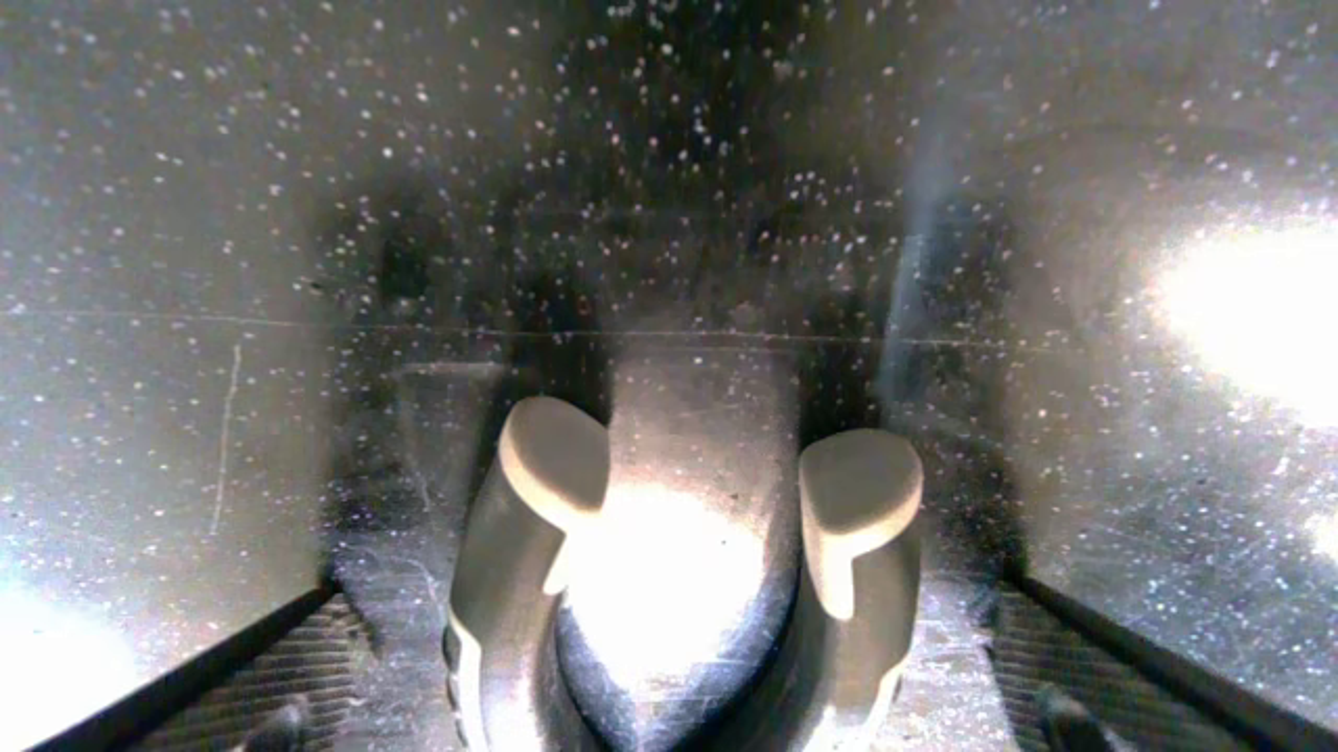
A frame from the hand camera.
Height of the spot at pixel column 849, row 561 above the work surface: 1.6 centimeters.
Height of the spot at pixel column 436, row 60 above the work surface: 0.0 centimeters.
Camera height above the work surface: 6.6 centimeters.
